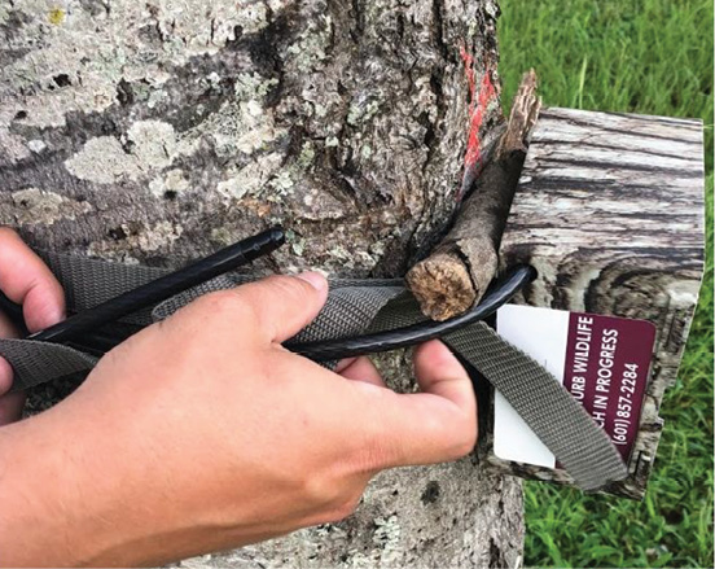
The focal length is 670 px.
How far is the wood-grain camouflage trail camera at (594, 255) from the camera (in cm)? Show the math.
Edge pixels: (648, 115), (619, 494)
Actual span ≈ 12.9 cm
Apparent span = √((648 - 619)² + (494 - 115)²) = 380 px
Distance = focal length · actual span / apparent span = 670 · 12.9 / 380 = 22.7 cm
